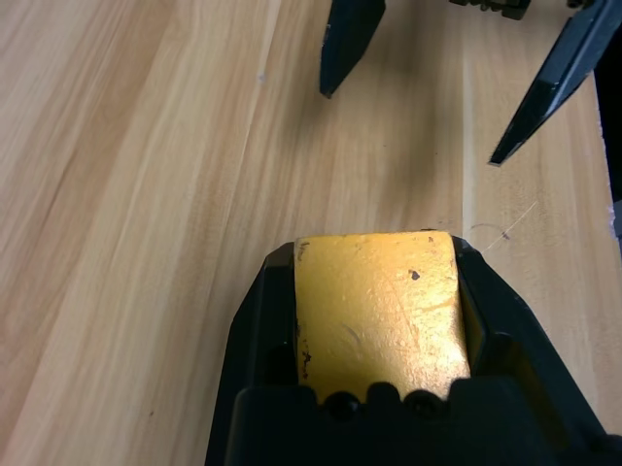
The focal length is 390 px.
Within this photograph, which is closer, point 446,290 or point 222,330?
point 446,290

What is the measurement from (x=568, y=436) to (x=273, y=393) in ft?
0.163

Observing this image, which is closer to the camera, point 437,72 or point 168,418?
point 168,418

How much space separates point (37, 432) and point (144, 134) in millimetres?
173

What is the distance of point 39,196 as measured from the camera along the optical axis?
0.227m

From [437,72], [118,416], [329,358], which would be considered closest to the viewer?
[329,358]

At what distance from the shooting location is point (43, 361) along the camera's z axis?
0.198 m

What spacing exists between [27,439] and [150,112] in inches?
7.57

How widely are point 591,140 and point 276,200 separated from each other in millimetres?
216

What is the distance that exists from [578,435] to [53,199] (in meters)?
0.264

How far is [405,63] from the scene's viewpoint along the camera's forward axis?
271 millimetres

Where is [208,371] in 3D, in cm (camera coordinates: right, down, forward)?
(-5.4, 7.2, 20.1)

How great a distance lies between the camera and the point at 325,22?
27.9cm

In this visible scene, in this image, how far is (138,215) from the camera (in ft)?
0.751

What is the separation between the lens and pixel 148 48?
0.257m

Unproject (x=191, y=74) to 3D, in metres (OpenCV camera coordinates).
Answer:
(-0.079, -0.108, 0.254)

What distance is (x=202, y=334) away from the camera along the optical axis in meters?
0.207

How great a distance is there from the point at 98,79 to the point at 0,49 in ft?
0.218

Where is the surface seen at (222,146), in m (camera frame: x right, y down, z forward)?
(-0.057, -0.057, 0.245)

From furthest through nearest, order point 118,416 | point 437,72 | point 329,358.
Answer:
point 437,72
point 118,416
point 329,358

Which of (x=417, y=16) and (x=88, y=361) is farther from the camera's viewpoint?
(x=417, y=16)

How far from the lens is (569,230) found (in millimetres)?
233

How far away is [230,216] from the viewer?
23.1 centimetres
